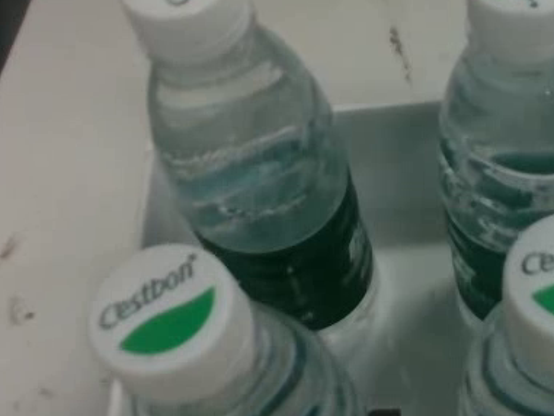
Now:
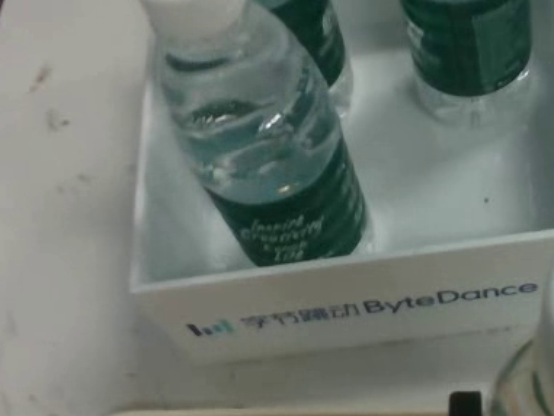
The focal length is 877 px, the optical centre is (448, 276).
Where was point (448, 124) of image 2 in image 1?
hidden
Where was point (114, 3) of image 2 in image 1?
[100, 161]
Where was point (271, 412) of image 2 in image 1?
out of view
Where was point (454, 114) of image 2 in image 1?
hidden
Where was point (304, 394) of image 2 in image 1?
out of view
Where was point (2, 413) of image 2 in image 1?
out of view
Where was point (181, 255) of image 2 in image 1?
out of view
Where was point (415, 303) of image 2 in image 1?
out of view
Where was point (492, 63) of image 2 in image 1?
out of view
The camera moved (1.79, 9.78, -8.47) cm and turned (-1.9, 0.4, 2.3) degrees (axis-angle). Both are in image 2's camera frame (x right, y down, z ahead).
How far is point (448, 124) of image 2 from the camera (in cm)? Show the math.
In image 1: hidden, so can't triangulate
Depth by eye ≈ 46.0 cm
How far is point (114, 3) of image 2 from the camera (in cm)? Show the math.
In image 1: (100, 161)
Lens distortion: small
Without the rotation = (100, 161) rotated by (1.9, -0.4, -2.3) degrees = (86, 145)
Shift in y = 145 - 3 = 142 px
Pixels from centre = 145 - 276 = -131 px
Depth = (focal length × move down - pixels from centre × move ahead) / shift = (877 × 9.78 - (-131) × (-8.47)) / 142 = (8577.06 - 1109.57) / 142 = 7467.49 / 142 = 52.6 cm
